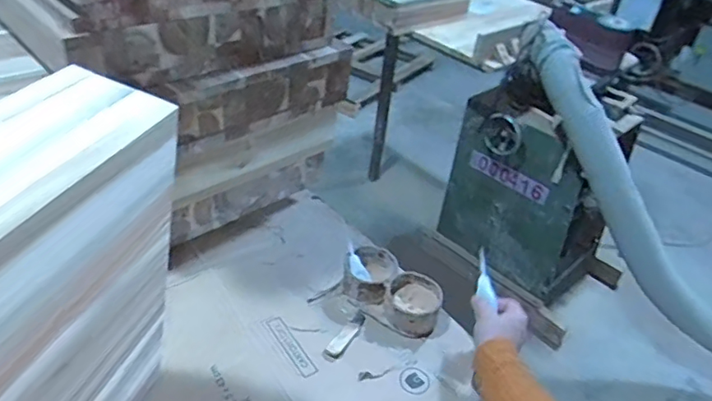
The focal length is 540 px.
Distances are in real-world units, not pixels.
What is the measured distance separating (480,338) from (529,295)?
4.343 ft

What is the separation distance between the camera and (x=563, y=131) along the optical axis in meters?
1.562

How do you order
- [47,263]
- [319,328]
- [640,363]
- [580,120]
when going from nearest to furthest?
1. [47,263]
2. [319,328]
3. [580,120]
4. [640,363]

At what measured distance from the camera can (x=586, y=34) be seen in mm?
1533

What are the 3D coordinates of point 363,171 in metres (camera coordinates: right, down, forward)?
(0.037, -0.140, 2.568)

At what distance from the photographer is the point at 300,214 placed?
984 mm

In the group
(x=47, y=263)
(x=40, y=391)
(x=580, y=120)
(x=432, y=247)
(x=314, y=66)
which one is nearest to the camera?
(x=47, y=263)

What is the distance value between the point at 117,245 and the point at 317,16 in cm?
52.0

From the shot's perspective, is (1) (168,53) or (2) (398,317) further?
(2) (398,317)

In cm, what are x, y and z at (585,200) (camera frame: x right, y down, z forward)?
(75.3, 0.1, 175.8)

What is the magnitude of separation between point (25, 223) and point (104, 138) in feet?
0.263

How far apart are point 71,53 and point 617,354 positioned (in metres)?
1.734

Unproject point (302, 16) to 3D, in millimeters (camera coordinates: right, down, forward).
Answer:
(-82, -279, 814)

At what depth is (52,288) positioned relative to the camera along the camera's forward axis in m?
0.370

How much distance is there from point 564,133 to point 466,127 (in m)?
0.327

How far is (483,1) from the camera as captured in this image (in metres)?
1.922

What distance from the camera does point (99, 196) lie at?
1.279ft

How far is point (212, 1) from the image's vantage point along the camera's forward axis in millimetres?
698

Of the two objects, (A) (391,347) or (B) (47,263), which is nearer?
(B) (47,263)

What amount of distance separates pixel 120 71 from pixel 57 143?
0.336 metres

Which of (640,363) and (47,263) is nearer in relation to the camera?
(47,263)

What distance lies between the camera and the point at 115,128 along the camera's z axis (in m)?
0.385

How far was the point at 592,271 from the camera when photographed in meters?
2.049
